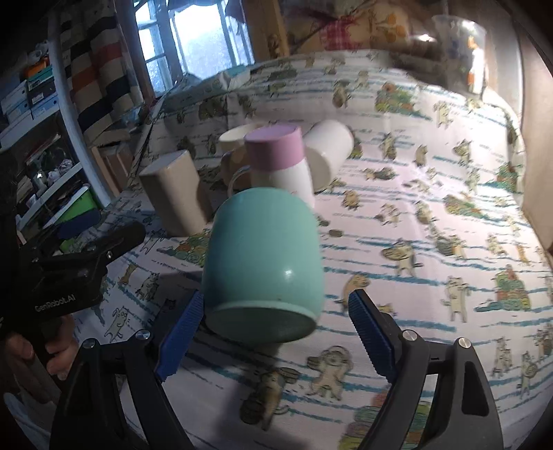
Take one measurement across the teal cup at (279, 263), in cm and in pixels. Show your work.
Real size ~ 7.4 cm
Endpoints: (203, 270), (321, 260)
Size in pixels = sqrt((321 - 203)**2 + (270 - 260)**2) = 118 px
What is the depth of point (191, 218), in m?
0.266
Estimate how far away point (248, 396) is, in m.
0.127
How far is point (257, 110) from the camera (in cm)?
38.8
